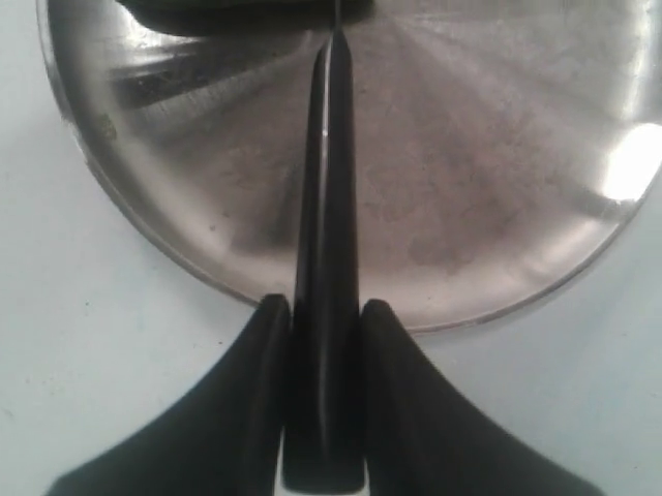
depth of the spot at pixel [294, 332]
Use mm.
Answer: Roughly 114 mm.
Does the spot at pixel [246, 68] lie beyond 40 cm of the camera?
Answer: nope
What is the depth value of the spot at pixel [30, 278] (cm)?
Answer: Around 19.0 cm.
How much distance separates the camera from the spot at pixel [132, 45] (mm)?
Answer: Maybe 192 mm.
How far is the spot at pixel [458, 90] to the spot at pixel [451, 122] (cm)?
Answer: Around 1.5 cm, point to point.
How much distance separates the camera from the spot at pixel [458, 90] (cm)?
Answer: Estimated at 21.8 cm.
